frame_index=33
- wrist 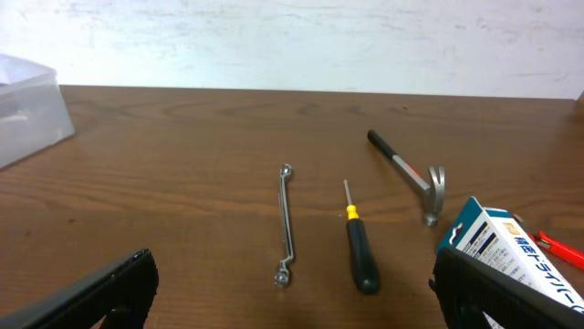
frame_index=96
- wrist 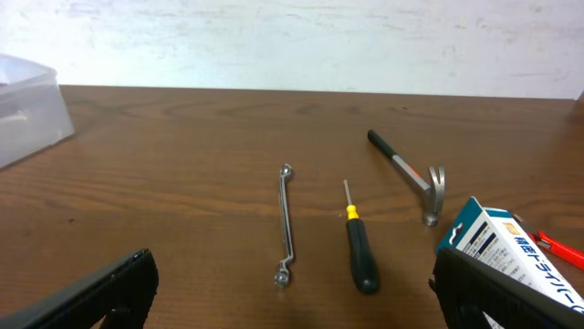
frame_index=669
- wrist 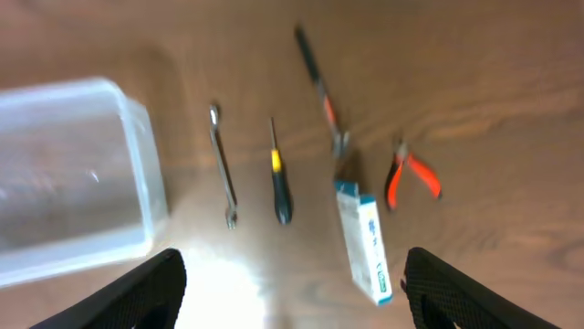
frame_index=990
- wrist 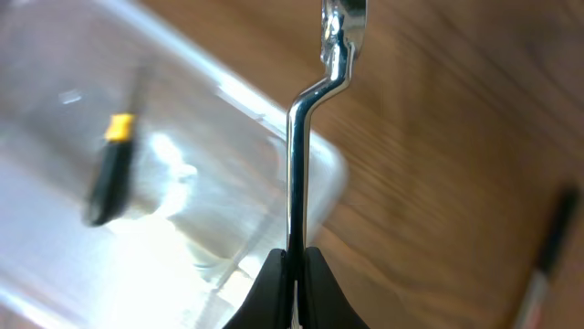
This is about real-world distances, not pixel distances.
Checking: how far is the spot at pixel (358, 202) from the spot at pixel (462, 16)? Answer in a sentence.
In the real scene, the spot at pixel (358, 202) and the spot at pixel (462, 16) are separated by 183 mm, point to point.
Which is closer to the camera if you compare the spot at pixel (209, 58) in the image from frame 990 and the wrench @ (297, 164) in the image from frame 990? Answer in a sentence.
Comparing the spot at pixel (209, 58) in the image from frame 990 with the wrench @ (297, 164) in the image from frame 990, the nearer to the camera is the wrench @ (297, 164) in the image from frame 990.
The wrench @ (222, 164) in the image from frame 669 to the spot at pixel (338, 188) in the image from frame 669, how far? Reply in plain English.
Straight-line distance, the wrench @ (222, 164) in the image from frame 669 to the spot at pixel (338, 188) in the image from frame 669: 162 mm.
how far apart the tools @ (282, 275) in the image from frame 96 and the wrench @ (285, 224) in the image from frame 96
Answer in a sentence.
The distance of the tools @ (282, 275) in the image from frame 96 from the wrench @ (285, 224) in the image from frame 96 is about 64 mm.
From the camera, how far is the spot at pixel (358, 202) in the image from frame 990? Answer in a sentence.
In camera coordinates, the spot at pixel (358, 202) in the image from frame 990 has a depth of 268 mm.
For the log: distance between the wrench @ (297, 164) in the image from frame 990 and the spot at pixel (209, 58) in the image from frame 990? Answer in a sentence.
The distance separating the wrench @ (297, 164) in the image from frame 990 and the spot at pixel (209, 58) in the image from frame 990 is roughly 206 mm.
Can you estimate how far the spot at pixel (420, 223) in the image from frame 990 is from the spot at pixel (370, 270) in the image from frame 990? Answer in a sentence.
The spot at pixel (420, 223) in the image from frame 990 lies at a distance from the spot at pixel (370, 270) in the image from frame 990 of about 62 mm.
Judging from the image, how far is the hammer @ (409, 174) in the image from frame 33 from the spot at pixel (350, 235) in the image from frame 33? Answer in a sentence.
The vector from the hammer @ (409, 174) in the image from frame 33 to the spot at pixel (350, 235) in the image from frame 33 has a length of 129 mm.
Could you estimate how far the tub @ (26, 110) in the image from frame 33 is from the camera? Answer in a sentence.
Seen from the camera, the tub @ (26, 110) in the image from frame 33 lies at a depth of 383 mm.
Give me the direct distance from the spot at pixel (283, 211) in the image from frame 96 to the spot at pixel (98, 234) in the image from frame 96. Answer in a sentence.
The distance of the spot at pixel (283, 211) in the image from frame 96 from the spot at pixel (98, 234) in the image from frame 96 is about 193 mm.
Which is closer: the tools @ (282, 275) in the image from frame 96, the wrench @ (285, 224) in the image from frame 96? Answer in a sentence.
For the tools @ (282, 275) in the image from frame 96 versus the wrench @ (285, 224) in the image from frame 96, closer to the camera is the tools.
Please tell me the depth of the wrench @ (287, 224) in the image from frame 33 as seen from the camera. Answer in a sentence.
Relative to the camera, the wrench @ (287, 224) in the image from frame 33 sits at a depth of 312 mm.
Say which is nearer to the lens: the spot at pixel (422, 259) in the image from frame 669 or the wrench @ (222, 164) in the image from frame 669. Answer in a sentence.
Of the spot at pixel (422, 259) in the image from frame 669 and the wrench @ (222, 164) in the image from frame 669, the lower depth value goes to the spot at pixel (422, 259) in the image from frame 669.
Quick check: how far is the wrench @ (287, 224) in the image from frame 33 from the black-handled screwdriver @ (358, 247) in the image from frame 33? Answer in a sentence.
The distance separating the wrench @ (287, 224) in the image from frame 33 and the black-handled screwdriver @ (358, 247) in the image from frame 33 is roughly 77 mm.
